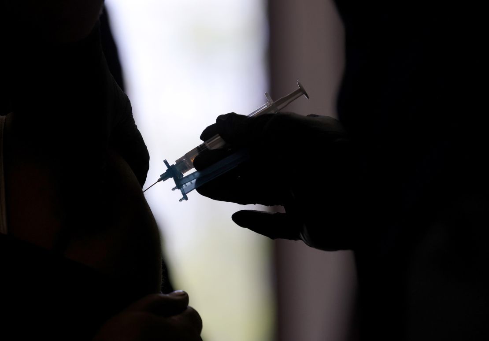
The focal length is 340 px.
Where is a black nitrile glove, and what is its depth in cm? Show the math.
Position in the image: (287, 176)
Endpoints: (207, 127), (352, 221)
Apparent span = √((352 - 207)² + (221 - 127)²) = 173 px
Real span ≈ 11.9 cm
Distance from the camera = focal length · real span / apparent span = 340 · 11.9 / 173 = 23.4 cm
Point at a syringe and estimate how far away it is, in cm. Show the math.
Position in the image: (218, 144)
Endpoints: (143, 190), (303, 88)
Apparent span = √((303 - 143)² + (190 - 88)²) = 190 px
Real span ≈ 14.2 cm
Distance from the camera = focal length · real span / apparent span = 340 · 14.2 / 190 = 25.4 cm
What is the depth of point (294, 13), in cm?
34.5
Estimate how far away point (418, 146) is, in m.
0.25
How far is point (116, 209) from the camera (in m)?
0.21
